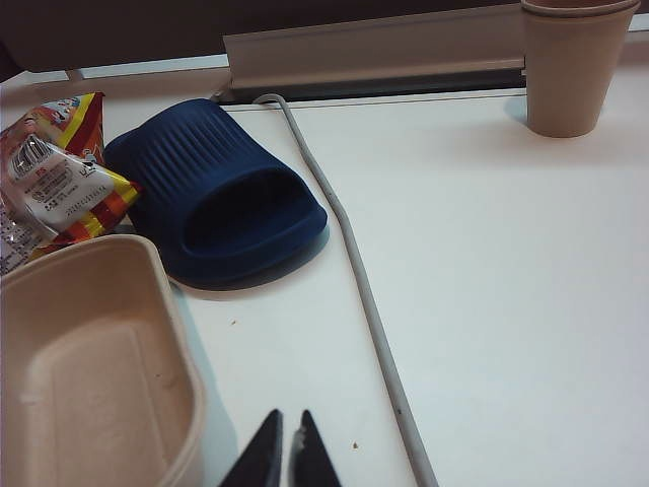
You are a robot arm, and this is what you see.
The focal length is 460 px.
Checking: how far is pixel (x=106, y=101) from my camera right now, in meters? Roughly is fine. 0.66 m.
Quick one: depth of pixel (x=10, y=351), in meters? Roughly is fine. 0.27 m.
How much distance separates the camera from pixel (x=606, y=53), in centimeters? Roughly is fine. 33 cm.
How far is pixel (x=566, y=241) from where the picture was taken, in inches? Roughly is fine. 11 in.
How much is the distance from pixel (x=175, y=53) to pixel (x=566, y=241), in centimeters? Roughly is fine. 61 cm.
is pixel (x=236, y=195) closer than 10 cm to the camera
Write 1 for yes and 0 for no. 0
